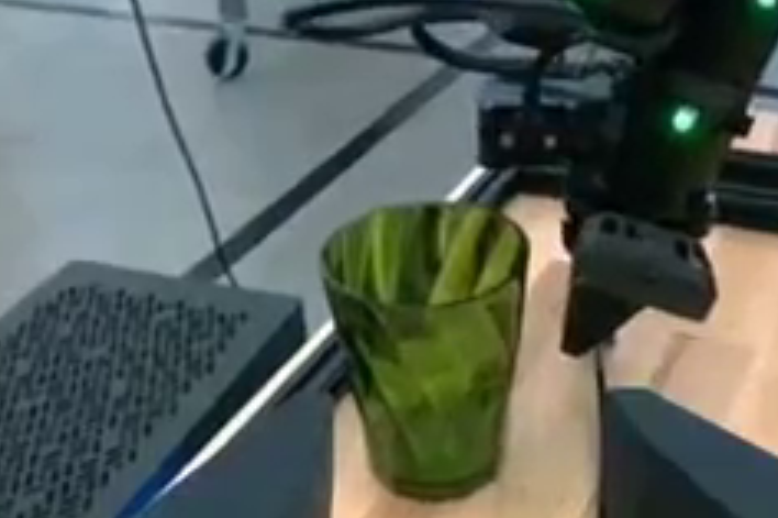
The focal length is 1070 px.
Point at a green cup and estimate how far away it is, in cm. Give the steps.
Pixel: (426, 262)
Opposite edges: (425, 206), (425, 496)
Size in pixels = 496 - 206 = 290 px
Actual size ≈ 13.3 cm
Distance = focal length * actual size / size in pixels = 1070 * 13.3 / 290 = 49.1 cm
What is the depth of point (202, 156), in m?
2.62
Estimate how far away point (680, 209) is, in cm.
46.5
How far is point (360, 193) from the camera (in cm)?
241.0
